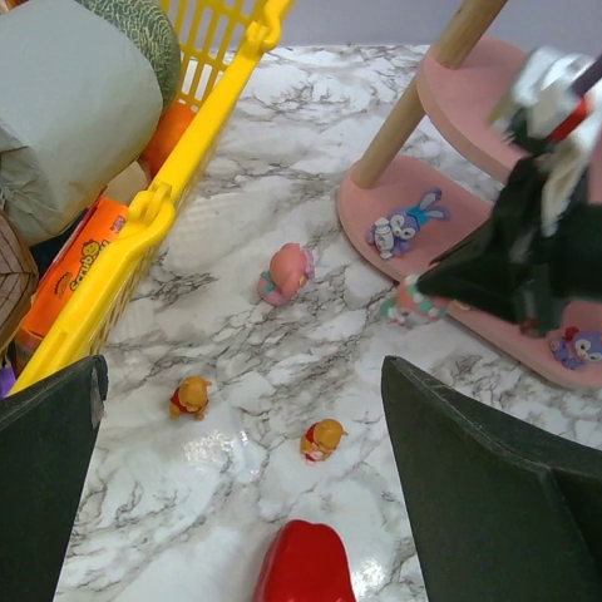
measured fingertip distance to the dowel post located at x=394, y=131 (centimeters): 42.6
the pink toy located at x=291, y=269 L-R distance from jaws (centimeters; count right as positive): +3.3
the pink toy located at x=291, y=269 z-depth (centimeters): 46.1
